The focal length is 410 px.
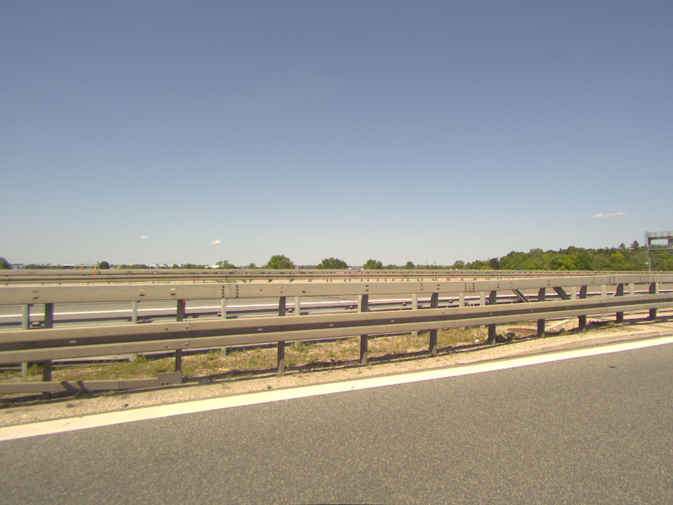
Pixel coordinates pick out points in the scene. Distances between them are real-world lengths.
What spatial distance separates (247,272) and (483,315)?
1811 centimetres

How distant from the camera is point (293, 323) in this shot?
17.9 ft

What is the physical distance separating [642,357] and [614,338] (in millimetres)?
1412

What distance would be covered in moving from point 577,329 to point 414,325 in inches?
155

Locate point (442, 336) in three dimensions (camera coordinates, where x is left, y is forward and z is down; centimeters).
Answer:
(-207, 803, 158)

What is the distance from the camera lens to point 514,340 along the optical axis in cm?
725

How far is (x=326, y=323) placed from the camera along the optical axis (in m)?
5.69

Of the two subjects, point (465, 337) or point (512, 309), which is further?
point (465, 337)

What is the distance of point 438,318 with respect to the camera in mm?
6459

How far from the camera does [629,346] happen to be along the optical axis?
6.95 meters

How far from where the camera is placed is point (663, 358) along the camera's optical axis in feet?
20.4

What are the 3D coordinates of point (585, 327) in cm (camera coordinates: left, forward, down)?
(-496, 815, 144)

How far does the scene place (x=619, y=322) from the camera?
8.61m

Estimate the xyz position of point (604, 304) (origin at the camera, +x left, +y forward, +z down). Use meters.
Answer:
(-5.46, 8.31, 1.00)

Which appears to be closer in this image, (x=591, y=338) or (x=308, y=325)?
(x=308, y=325)

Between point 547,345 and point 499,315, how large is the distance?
3.06ft

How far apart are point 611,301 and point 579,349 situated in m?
2.58

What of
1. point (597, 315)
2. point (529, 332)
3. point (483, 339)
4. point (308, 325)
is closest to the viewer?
point (308, 325)

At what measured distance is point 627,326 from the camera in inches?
331

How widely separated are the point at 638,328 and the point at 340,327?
21.0ft

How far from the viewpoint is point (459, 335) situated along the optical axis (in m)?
8.13

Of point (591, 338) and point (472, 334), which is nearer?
point (591, 338)

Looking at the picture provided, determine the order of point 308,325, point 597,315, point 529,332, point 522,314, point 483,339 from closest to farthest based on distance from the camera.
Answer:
point 308,325 → point 522,314 → point 483,339 → point 529,332 → point 597,315
